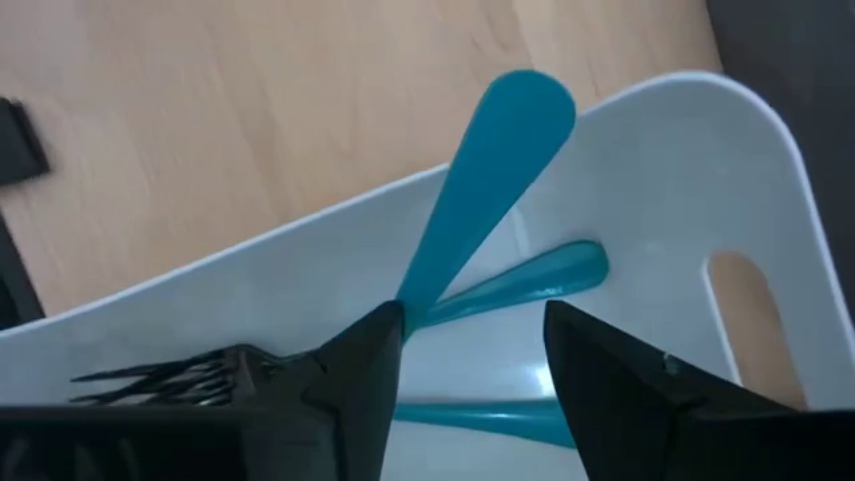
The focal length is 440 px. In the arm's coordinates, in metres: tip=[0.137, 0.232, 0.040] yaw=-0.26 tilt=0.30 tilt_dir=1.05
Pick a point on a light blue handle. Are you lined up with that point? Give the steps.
Light blue handle: pixel (529, 420)
Spot straight below the gripper: (458, 296)
Offset right in the image ~ 0.027 m
Offset up in the image ~ -0.047 m
Image right, in the arm's axes = (cos(yaw), sin(yaw)) = (cos(-0.26), sin(-0.26)) = (0.966, -0.257)
Image up, in the arm's axes = (-sin(yaw), cos(yaw)) = (0.257, 0.966)
Move = offset right * image right + offset up * image up = 0.027 * (0.966, -0.257) + (-0.047) * (0.257, 0.966) = (0.014, -0.052) m
New position = tip + move = (0.137, 0.232) + (0.014, -0.052) = (0.151, 0.180) m
Length of the move = sqrt(0.014**2 + (-0.052)**2) = 0.054 m
Lined up (within 0.02 m)? 0.054 >= 0.02, so no
